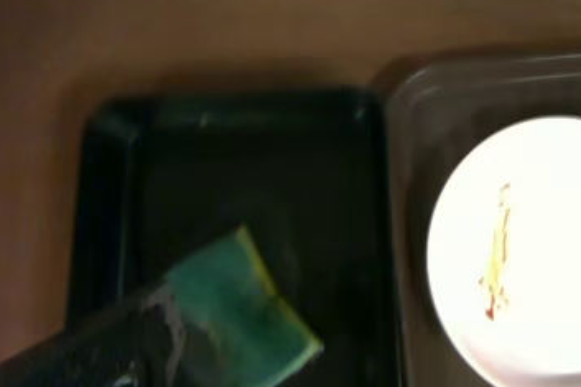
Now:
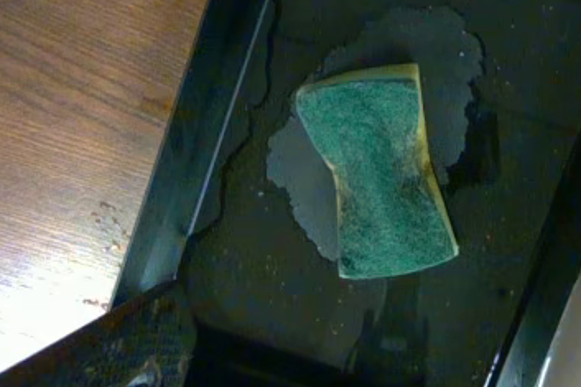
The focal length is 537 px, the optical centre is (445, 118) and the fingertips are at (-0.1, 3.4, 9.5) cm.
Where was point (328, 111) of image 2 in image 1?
[182, 282]
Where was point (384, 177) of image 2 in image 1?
[239, 314]
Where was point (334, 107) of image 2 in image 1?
[186, 278]
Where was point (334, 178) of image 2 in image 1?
[209, 336]
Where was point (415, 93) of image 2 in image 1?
[242, 244]
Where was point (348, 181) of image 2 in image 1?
[215, 331]
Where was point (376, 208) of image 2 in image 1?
[239, 338]
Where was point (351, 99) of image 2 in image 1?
[197, 267]
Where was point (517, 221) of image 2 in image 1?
[359, 303]
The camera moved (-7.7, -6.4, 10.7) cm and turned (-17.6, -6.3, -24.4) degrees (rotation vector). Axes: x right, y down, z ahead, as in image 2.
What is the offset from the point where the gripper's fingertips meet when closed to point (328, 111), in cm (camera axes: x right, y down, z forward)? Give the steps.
Match in image 1: (182, 282)
Lens distortion: small
With the camera's turn undone = (182, 282) rotated by (17.6, 6.3, 24.4) degrees = (246, 11)
Parallax in y = 11 − 111 = -100 px
Pixels from centre = 11 − 118 = -107 px
Depth = (focal length × move down − pixels from centre × move ahead) ÷ parallax = (537 × (-6.4) − (-107) × 10.7) ÷ (-100) = (-3436.8 − (-1144.9)) ÷ (-100) = -2291.9 ÷ (-100) = 22.9 cm
Right of the camera = (x − centre x) × depth ÷ focal length = (328 − 445) × 22.9 ÷ 537 = -5.0 cm
Down from the camera = (y − centre y) × depth ÷ focal length = (111 − 118) × 22.9 ÷ 537 = -0.3 cm
Offset = (right, down, depth) − fingertips = (-5.0, -0.3, 22.9) − (-0.1, 3.4, 9.5) = (-4.9, -3.7, 13.4) cm
Is that point where the fingertips would close? no
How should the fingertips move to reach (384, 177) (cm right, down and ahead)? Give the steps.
Match in image 1: (239, 314)
Lens distortion: small
With the camera's turn undone = (239, 314) rotated by (17.6, 6.3, 24.4) degrees = (285, 60)
Parallax in y = 60 − 177 = -117 px
Pixels from centre = 60 − 118 = -58 px
Depth = (focal length × move down − pixels from centre × move ahead) ÷ parallax = (537 × (-6.4) − (-58) × 10.7) ÷ (-117) = (-3436.8 − (-620.6)) ÷ (-117) = -2816.2 ÷ (-117) = 24.1 cm
Right of the camera = (x − centre x) × depth ÷ focal length = (384 − 445) × 24.1 ÷ 537 = -2.7 cm
Down from the camera = (y − centre y) × depth ÷ focal length = (177 − 118) × 24.1 ÷ 537 = 2.6 cm
Offset = (right, down, depth) − fingertips = (-2.7, 2.6, 24.1) − (-0.1, 3.4, 9.5) = (-2.6, -0.8, 14.6) cm
Is that point where the fingertips would close? no
